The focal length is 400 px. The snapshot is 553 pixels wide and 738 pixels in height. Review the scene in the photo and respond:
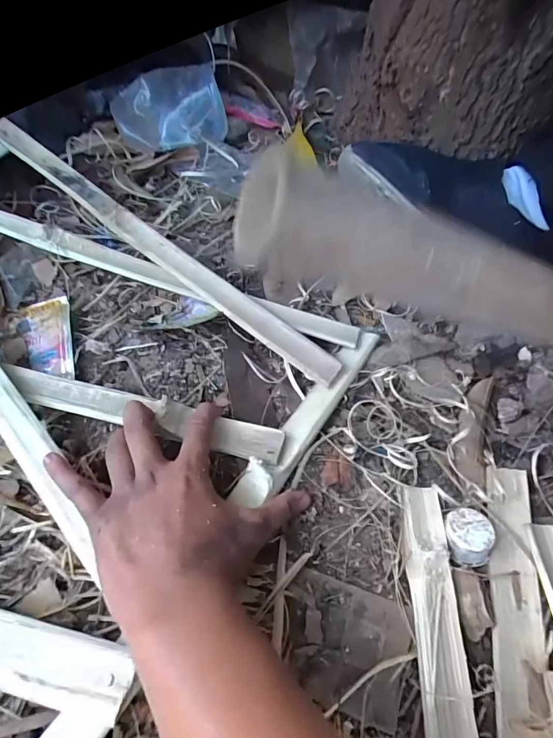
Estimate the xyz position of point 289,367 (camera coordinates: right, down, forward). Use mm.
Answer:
(12, -1, 371)

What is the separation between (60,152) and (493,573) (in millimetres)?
738

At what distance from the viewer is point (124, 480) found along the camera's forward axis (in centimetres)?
26.3

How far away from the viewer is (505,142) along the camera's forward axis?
413 mm

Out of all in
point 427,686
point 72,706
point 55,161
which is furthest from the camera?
point 55,161

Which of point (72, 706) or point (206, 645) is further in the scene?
point (72, 706)

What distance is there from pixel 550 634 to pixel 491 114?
44.6 cm

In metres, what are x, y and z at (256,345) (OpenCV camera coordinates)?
(-0.020, -0.023, 0.395)

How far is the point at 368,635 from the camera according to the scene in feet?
0.829

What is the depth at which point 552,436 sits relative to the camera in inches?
13.14

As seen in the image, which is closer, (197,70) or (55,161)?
(55,161)

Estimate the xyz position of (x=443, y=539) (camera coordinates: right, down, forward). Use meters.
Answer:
(0.120, 0.122, 0.285)

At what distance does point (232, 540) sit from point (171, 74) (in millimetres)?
609

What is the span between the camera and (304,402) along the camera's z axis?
0.351 m

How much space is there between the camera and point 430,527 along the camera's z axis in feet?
0.955

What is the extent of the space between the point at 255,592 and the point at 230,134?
0.593 metres

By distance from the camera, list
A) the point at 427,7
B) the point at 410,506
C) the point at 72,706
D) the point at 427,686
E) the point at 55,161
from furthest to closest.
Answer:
the point at 55,161 → the point at 427,7 → the point at 410,506 → the point at 427,686 → the point at 72,706

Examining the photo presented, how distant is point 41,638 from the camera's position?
0.225 meters

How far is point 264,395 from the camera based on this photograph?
36.4 centimetres

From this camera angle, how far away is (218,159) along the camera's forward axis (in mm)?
550

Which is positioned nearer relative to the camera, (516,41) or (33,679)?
(33,679)

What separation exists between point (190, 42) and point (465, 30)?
399mm

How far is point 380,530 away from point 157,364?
23.9 cm
